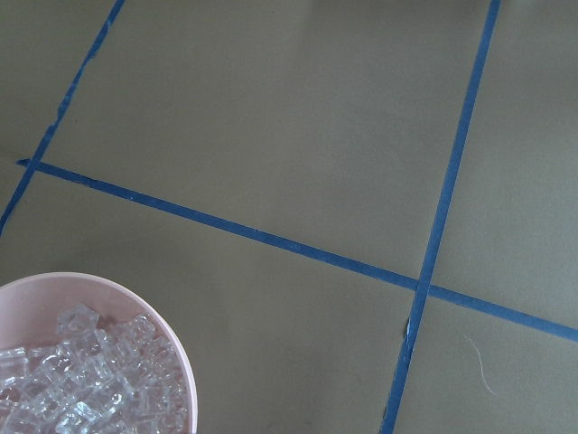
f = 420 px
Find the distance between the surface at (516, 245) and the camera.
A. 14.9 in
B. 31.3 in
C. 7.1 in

A

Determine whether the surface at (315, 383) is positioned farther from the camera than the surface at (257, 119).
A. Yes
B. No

B

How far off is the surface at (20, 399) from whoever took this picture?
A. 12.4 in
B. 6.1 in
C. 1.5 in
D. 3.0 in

A

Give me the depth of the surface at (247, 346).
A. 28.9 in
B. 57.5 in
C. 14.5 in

C

